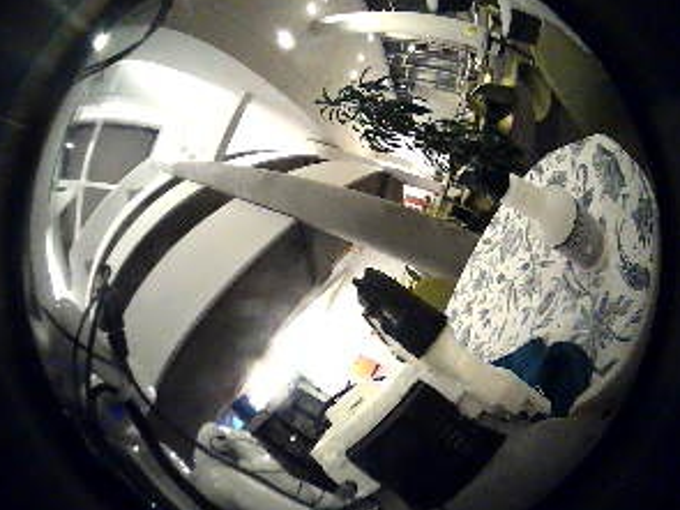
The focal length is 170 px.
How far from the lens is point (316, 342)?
4.705m

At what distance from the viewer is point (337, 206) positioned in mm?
1973

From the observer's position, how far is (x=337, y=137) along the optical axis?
4288 mm

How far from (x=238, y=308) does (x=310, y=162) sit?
4.531 m

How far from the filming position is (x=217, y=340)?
169.9cm

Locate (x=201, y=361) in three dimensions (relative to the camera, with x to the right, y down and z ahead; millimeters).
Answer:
(-1638, 1277, 1538)

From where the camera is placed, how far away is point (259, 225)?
2149 mm

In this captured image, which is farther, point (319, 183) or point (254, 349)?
point (254, 349)

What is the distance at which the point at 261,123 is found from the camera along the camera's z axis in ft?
11.444

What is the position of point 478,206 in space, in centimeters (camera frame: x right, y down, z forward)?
(196.2, -67.3, 203.4)

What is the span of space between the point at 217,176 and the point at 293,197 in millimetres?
1926

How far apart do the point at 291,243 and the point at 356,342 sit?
3.898m

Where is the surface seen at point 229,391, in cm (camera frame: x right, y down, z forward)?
(-189.2, 235.6, 221.2)

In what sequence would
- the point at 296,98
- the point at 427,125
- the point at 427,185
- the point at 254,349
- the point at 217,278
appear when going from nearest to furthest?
the point at 427,125, the point at 217,278, the point at 254,349, the point at 296,98, the point at 427,185

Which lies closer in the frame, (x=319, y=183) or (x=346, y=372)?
(x=319, y=183)

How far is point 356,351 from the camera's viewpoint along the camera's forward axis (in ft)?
15.362

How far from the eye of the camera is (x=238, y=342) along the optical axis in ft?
6.765

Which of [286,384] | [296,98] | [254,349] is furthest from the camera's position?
[286,384]

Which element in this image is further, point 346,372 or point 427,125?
point 346,372

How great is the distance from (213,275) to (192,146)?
4.026m

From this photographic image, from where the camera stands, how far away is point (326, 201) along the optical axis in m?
2.021

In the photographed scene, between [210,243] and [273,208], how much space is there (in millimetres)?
962

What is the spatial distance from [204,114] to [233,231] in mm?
3331
